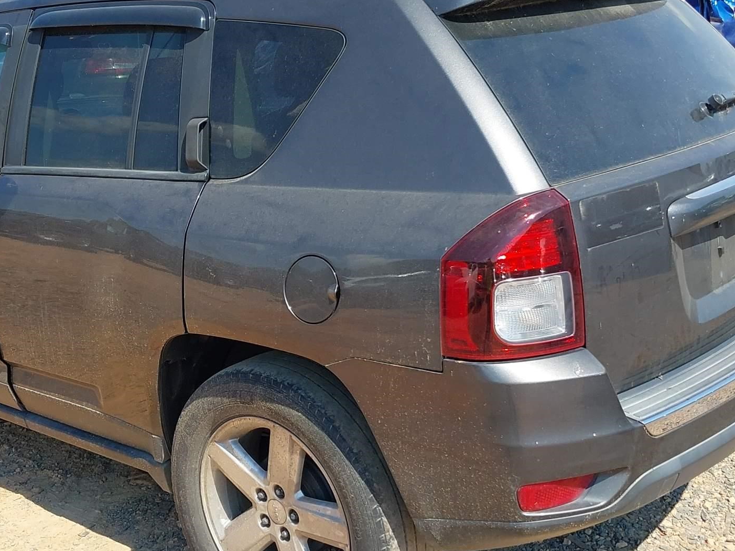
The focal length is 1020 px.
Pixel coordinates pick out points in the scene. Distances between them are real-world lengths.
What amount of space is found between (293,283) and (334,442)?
411 mm

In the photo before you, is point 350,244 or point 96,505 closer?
point 350,244

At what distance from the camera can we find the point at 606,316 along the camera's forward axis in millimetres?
2421

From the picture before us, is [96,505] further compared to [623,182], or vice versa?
[96,505]

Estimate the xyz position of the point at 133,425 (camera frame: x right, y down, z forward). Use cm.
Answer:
(-73, 47, 314)

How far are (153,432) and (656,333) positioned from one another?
4.90 ft

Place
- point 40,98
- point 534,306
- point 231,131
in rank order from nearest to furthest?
point 534,306, point 231,131, point 40,98

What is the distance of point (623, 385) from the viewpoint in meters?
2.49

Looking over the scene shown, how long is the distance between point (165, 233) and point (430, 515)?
1058mm

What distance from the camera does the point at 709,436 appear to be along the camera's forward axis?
8.82 feet

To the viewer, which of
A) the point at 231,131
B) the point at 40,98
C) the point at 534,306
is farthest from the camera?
the point at 40,98

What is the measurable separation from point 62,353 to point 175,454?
551mm

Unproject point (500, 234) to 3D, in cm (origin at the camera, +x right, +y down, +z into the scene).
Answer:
(29, -9, 230)

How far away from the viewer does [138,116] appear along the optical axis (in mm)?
3058

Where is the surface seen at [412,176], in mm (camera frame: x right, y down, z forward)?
(104, -234, 2450)

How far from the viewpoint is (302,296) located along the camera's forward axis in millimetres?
2537

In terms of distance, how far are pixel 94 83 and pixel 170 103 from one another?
38 cm

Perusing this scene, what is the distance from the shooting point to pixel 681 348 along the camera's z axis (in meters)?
2.67

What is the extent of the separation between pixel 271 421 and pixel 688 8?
1909mm

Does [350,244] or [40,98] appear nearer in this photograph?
[350,244]

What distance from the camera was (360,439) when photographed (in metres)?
2.56

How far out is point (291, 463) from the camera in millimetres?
2730

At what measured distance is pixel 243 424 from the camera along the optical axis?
9.15ft
